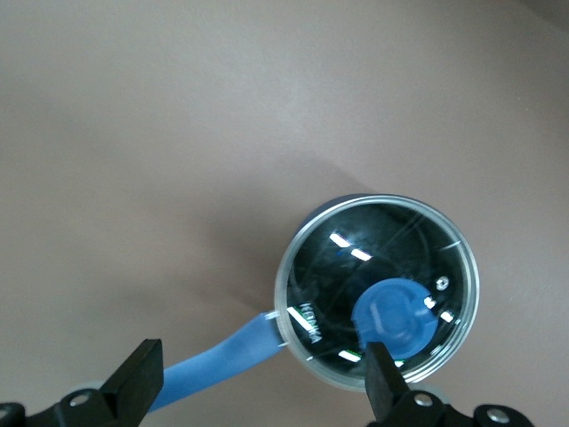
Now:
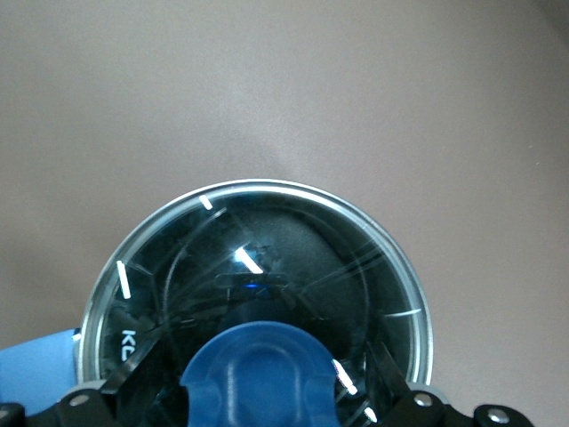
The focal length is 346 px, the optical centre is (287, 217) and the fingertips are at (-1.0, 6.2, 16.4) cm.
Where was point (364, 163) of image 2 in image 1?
[399, 151]
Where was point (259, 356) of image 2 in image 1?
[385, 296]
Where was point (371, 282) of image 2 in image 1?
[424, 230]
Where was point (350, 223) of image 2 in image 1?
[405, 207]
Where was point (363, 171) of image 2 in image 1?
[399, 157]
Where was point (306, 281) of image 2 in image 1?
[386, 245]
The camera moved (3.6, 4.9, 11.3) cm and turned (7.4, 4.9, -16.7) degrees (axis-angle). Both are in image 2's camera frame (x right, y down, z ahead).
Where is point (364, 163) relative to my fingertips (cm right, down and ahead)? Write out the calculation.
Match in image 1: (399, 151)
Lens distortion: small
Without the rotation = (399, 151) rotated by (-7.4, -4.9, 16.7) degrees = (374, 226)
Disparity in y = 226 - 163 = 63 px
Pixels from centre = 226 - 217 = 9 px
Depth = (focal length * move down - pixels from centre * move ahead) / disparity = (346 * 4.9 - 9 * 11.3) / 63 = (1695.4 - 101.7) / 63 = 1593.7 / 63 = 25.3 cm
Right of the camera = (x - centre x) * depth / focal length = (364 - 287) * 25.3 / 346 = 5.6 cm
Down from the camera = (y - centre y) * depth / focal length = (163 - 217) * 25.3 / 346 = -3.9 cm
From the fingertips = (right, down, depth) - fingertips = (5.6, -3.9, 25.3) - (-1.0, 6.2, 16.4) = (6.6, -10.1, 8.9) cm
Between the fingers? no
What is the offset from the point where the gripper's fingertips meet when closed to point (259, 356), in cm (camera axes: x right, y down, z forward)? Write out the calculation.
Match in image 1: (385, 296)
Lens distortion: small
Without the rotation = (385, 296) rotated by (-7.4, -4.9, 16.7) degrees = (324, 364)
Disparity in x = 324 - 259 = 65 px
Pixels from centre = 324 - 287 = 37 px
Depth = (focal length * move right - pixels from centre * move ahead) / disparity = (346 * 3.6 - 37 * 11.3) / 65 = (1245.6 - 418.1) / 65 = 827.5 / 65 = 12.7 cm
Right of the camera = (x - centre x) * depth / focal length = (259 - 287) * 12.7 / 346 = -1.0 cm
Down from the camera = (y - centre y) * depth / focal length = (356 - 217) * 12.7 / 346 = 5.1 cm
From the fingertips = (right, down, depth) - fingertips = (-1.0, 5.1, 12.7) - (-1.0, 6.2, 16.4) = (0.0, -1.1, -3.7) cm
Between the fingers? maybe
